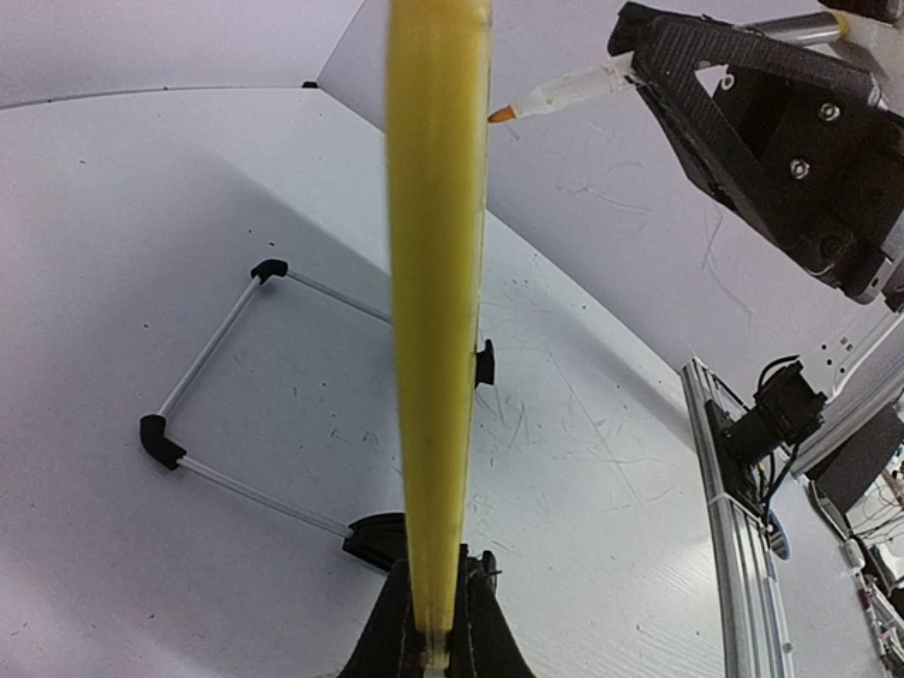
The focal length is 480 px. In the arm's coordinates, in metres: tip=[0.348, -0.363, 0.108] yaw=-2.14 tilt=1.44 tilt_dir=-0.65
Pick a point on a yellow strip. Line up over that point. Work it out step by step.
Yellow strip: pixel (438, 85)
Where the gripper would land: (288, 667)
Offset right in the image: about -0.049 m (measured in the arm's xy plane; from this camera angle, the point appears right of the landing spot)
Offset up in the image: about -0.010 m (measured in the arm's xy plane; from this camera angle, the point appears above the landing spot)
Image right, in the arm's axes = (cos(yaw), sin(yaw)) = (cos(-2.14), sin(-2.14)) = (-0.539, -0.842)
Image up, in the arm's axes = (-sin(yaw), cos(yaw)) = (0.842, -0.539)
Move = offset right * image right + offset up * image up = -0.049 * (-0.539, -0.842) + (-0.010) * (0.842, -0.539) = (0.018, 0.047) m
Target = tip + move = (0.348, -0.363) + (0.018, 0.047) = (0.366, -0.316) m
Distance to move = sqrt(0.018^2 + 0.047^2) = 0.050 m
Lined up already (within 0.02 m)? 0.050 >= 0.02, so no
